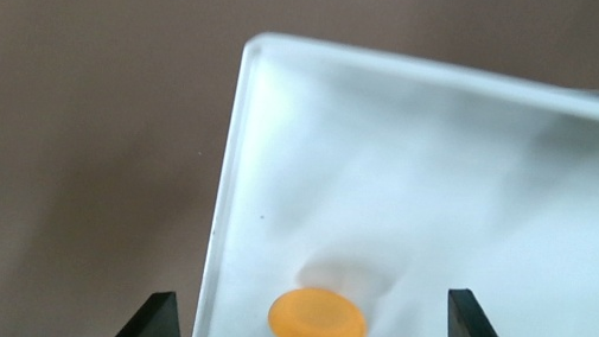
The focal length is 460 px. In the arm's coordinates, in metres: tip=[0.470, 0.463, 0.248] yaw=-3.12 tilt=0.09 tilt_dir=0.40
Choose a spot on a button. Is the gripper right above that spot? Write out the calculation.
Button: pixel (318, 325)
Spot straight below the gripper: (322, 261)
Error right in the picture ≈ 0.001 m
Error up in the picture ≈ -0.014 m
Picture right, in the arm's axes = (cos(yaw), sin(yaw)) = (cos(-3.12), sin(-3.12)) = (-1.000, -0.022)
Picture up, in the arm's axes = (-sin(yaw), cos(yaw)) = (0.022, -1.000)
Move = error right × picture right + error up × picture up = 0.001 × (-1.000, -0.022) + (-0.014) × (0.022, -1.000) = (-0.001, 0.014) m
New position = tip + move = (0.470, 0.463) + (-0.001, 0.014) = (0.469, 0.477) m
Distance to move = √((-0.001)² + 0.014²) = 0.014 m
Lined up (within 0.02 m)? 0.014 < 0.02, so yes
